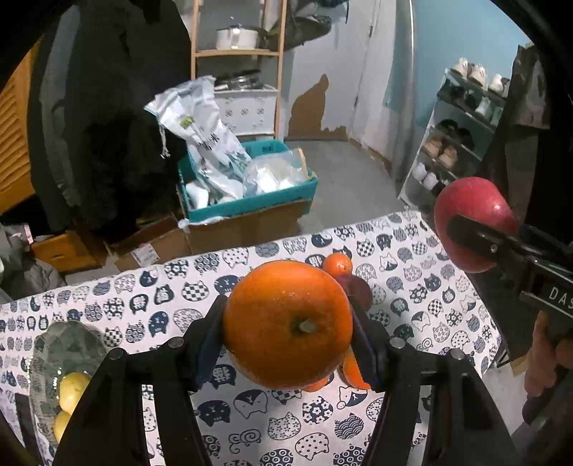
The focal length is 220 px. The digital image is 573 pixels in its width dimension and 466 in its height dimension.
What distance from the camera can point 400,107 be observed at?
117.2 centimetres

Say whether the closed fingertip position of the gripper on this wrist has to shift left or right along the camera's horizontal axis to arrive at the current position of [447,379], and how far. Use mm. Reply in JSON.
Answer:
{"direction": "right", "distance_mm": 58}

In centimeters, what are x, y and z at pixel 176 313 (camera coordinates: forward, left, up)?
(26.7, 15.1, -10.0)

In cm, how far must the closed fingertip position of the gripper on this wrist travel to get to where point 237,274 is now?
21.8

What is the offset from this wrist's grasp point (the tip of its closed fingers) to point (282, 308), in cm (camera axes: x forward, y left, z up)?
(-5.0, 0.1, 1.0)

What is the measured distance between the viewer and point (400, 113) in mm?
1166

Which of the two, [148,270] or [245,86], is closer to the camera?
[148,270]

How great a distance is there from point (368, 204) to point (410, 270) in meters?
0.846

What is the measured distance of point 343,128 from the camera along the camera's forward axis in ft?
5.558

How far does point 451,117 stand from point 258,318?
136.4cm

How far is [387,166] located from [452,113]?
0.754 metres

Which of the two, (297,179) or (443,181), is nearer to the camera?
(297,179)

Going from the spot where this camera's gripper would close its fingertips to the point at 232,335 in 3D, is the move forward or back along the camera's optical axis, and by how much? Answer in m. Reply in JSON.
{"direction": "back", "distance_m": 0.049}

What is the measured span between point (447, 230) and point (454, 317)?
1.099ft

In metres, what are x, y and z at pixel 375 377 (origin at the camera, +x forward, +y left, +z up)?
(0.062, -0.032, -0.048)

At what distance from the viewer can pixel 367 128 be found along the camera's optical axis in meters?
1.563

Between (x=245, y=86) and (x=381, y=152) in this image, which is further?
(x=381, y=152)

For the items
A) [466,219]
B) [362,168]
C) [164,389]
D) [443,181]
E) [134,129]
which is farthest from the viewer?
[362,168]

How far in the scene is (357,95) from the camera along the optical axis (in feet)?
4.827

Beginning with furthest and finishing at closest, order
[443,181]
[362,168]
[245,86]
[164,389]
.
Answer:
[362,168]
[443,181]
[245,86]
[164,389]

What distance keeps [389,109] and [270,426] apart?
1865 millimetres

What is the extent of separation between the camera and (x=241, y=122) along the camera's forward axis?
2.114 feet

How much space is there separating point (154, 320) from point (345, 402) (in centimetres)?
28.5

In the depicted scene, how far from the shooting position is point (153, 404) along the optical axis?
18.5cm

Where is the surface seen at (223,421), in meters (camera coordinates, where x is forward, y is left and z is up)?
(0.186, 0.073, -0.211)

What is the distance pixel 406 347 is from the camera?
0.067m

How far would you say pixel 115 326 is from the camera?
247mm
